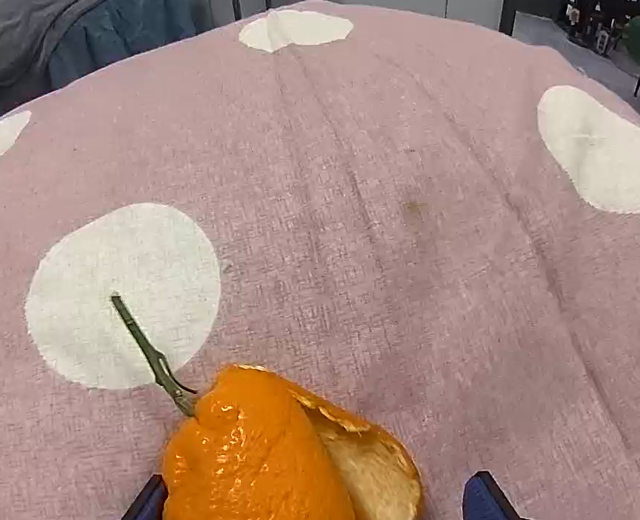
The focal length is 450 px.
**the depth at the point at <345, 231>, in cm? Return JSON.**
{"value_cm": 15.3}

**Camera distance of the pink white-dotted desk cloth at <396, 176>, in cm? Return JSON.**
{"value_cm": 16.1}

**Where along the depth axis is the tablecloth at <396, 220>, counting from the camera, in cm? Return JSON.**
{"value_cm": 15.4}

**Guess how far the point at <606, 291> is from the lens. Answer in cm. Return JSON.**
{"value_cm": 13.5}

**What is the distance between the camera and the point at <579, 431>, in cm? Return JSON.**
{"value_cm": 12.2}

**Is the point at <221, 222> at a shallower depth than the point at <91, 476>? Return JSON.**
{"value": false}

